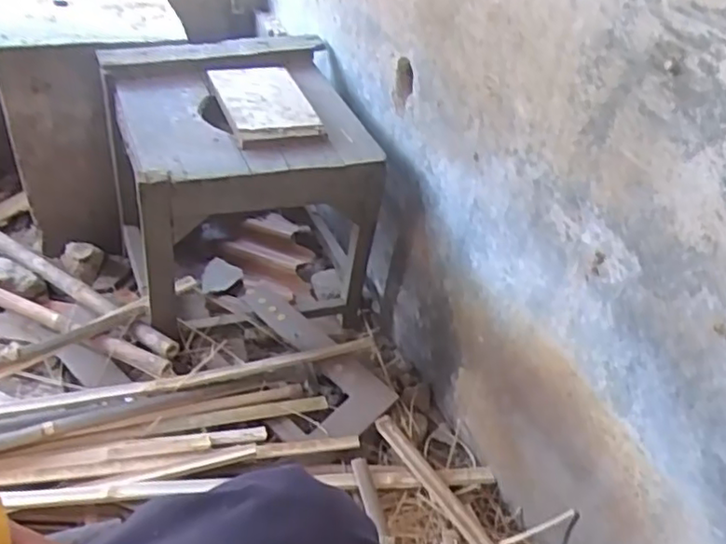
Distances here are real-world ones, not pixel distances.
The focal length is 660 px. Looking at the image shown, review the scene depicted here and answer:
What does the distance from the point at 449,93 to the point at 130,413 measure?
2.413 ft

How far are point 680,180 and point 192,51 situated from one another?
0.944 m

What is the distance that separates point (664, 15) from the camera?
665mm

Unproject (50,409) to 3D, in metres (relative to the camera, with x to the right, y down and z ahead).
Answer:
(-0.509, 0.224, 1.078)

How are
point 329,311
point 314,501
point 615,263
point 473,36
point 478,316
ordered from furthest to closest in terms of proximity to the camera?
point 329,311
point 478,316
point 473,36
point 615,263
point 314,501

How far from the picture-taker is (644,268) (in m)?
0.750

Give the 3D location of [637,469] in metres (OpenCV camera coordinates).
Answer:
(0.340, 0.244, 0.817)

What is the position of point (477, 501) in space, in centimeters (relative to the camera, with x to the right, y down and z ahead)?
(19.1, 38.2, 109.7)

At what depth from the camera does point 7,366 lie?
3.640 ft

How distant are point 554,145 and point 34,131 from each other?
1058 millimetres

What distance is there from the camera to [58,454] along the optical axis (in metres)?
1.015

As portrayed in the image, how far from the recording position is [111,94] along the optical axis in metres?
1.192

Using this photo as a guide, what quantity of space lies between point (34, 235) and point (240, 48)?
2.039 feet

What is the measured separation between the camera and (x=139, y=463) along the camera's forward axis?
1031mm

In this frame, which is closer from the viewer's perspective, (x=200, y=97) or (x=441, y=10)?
(x=441, y=10)

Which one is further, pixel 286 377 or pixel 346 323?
pixel 346 323

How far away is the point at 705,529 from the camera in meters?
0.757

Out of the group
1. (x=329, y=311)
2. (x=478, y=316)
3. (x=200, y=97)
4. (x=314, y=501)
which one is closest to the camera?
(x=314, y=501)

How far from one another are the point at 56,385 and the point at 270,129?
1.953 feet

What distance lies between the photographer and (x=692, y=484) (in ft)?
2.510

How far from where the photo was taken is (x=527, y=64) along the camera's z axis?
92.1 centimetres

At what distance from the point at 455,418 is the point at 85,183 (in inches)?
35.51

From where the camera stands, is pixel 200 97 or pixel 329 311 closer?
pixel 200 97
